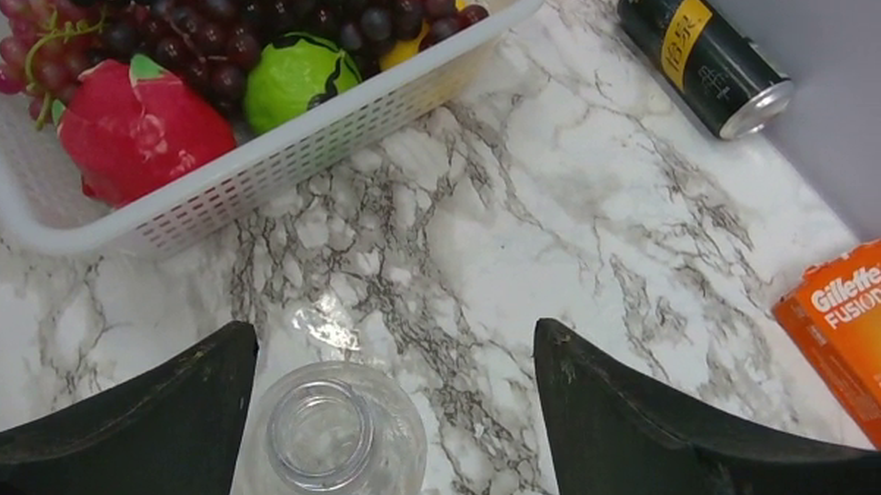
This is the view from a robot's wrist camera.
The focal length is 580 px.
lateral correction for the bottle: left
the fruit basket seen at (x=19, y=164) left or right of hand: left
